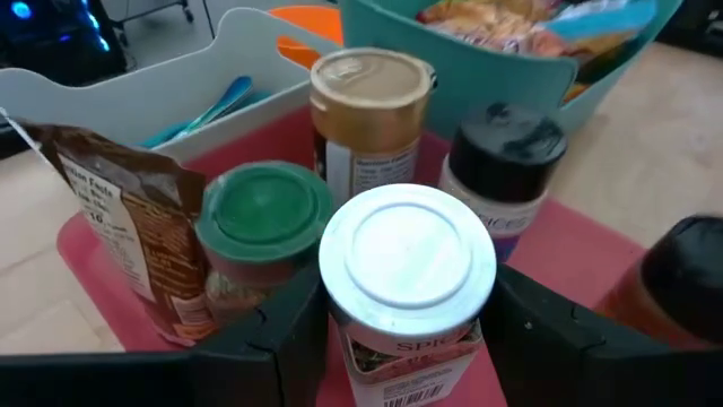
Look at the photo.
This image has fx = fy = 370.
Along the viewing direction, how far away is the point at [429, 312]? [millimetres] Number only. 82
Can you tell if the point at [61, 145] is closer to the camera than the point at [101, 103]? Yes.
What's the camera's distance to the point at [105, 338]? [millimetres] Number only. 193
